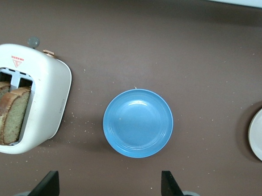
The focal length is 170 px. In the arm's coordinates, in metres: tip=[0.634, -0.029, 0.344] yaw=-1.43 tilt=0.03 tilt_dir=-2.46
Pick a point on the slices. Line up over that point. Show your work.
Slices: pixel (4, 113)
Going straight down, the gripper lands at: (116, 117)
Offset right in the image ≈ -0.179 m
Offset up in the image ≈ 0.044 m
Image right, in the arm's axes = (cos(yaw), sin(yaw)) = (cos(-1.43), sin(-1.43)) = (0.140, -0.990)
Image up, in the arm's axes = (-sin(yaw), cos(yaw)) = (0.990, 0.140)
Move = offset right × image right + offset up × image up = -0.179 × (0.140, -0.990) + 0.044 × (0.990, 0.140) = (0.018, 0.183) m
Goal = tip + move = (0.634, -0.029) + (0.018, 0.183) = (0.652, 0.154) m
Distance to move = √(0.018² + 0.183²) = 0.184 m
Lined up already (within 0.02 m)? 0.184 ≥ 0.02, so no
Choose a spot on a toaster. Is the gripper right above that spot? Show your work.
Toaster: pixel (51, 96)
Going straight down, the gripper lands at: (116, 117)
Offset right in the image ≈ -0.136 m
Offset up in the image ≈ 0.069 m
Image right, in the arm's axes = (cos(yaw), sin(yaw)) = (cos(-1.43), sin(-1.43)) = (0.140, -0.990)
Image up, in the arm's axes = (-sin(yaw), cos(yaw)) = (0.990, 0.140)
Move = offset right × image right + offset up × image up = -0.136 × (0.140, -0.990) + 0.069 × (0.990, 0.140) = (0.049, 0.144) m
Goal = tip + move = (0.634, -0.029) + (0.049, 0.144) = (0.683, 0.115) m
Distance to move = √(0.049² + 0.144²) = 0.152 m
Lined up (within 0.02 m)? 0.152 ≥ 0.02, so no
